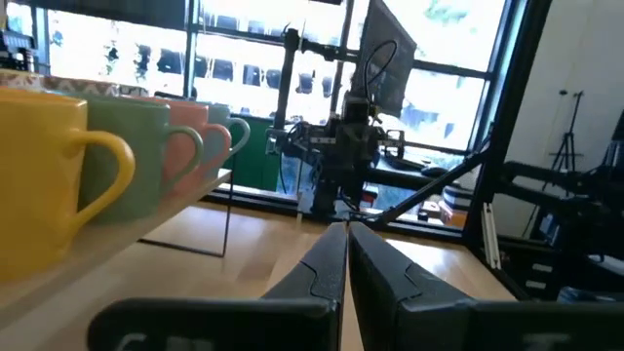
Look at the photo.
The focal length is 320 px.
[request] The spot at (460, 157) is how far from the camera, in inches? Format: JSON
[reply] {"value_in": 129.7}
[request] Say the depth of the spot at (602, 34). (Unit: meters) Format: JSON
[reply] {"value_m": 2.435}
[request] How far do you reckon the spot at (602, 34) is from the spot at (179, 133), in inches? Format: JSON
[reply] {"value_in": 132.7}
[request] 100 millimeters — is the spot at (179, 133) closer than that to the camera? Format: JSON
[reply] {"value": false}
